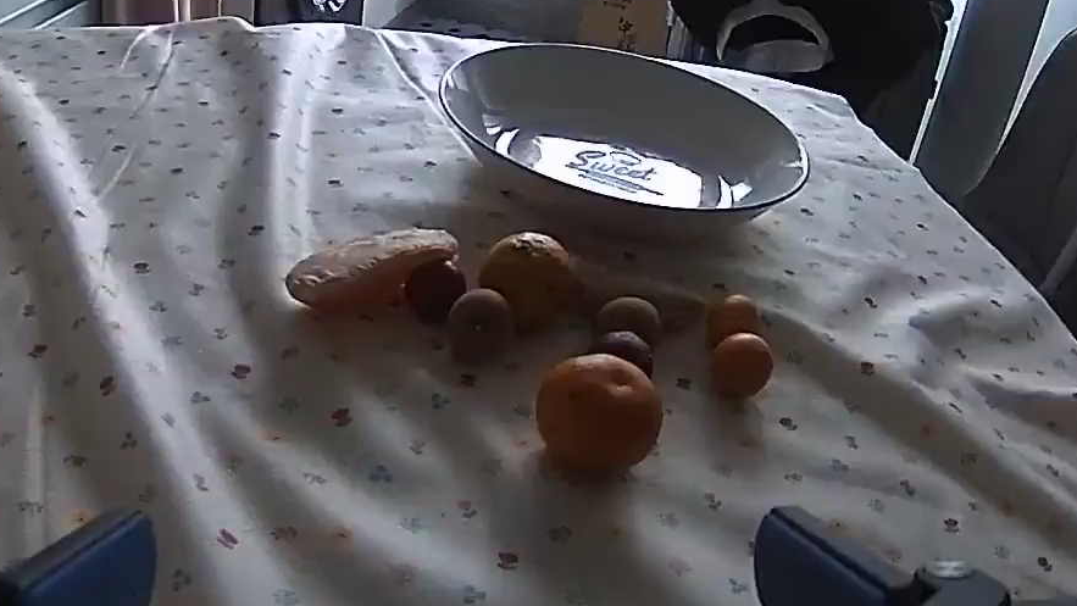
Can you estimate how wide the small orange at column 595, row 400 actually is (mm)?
43 millimetres
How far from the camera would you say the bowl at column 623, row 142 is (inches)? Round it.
21 inches
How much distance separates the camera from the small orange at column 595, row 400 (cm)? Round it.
29 centimetres
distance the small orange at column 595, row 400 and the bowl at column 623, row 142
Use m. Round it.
0.27 metres
